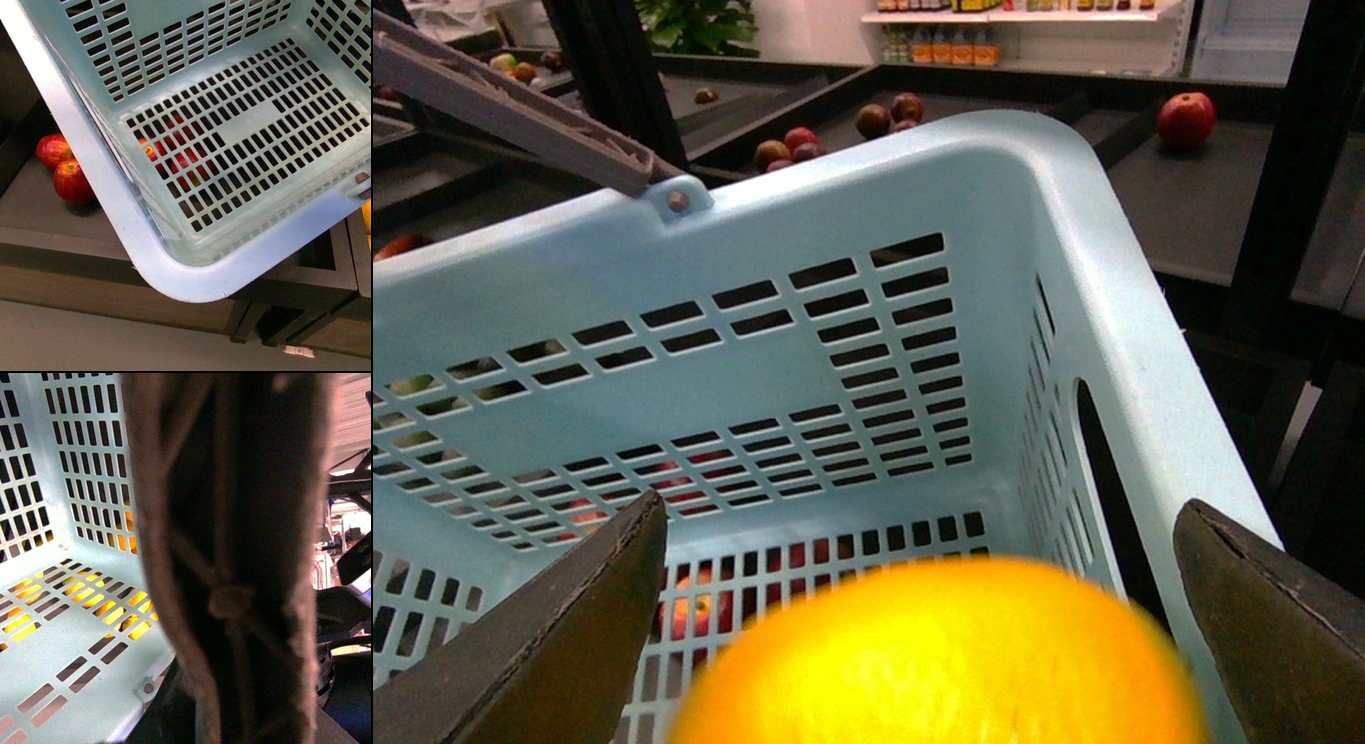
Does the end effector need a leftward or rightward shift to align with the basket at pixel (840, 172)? That's left.
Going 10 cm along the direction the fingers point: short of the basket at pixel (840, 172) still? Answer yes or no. Yes.
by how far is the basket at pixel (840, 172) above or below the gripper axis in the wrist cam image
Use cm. Go 3 cm up.
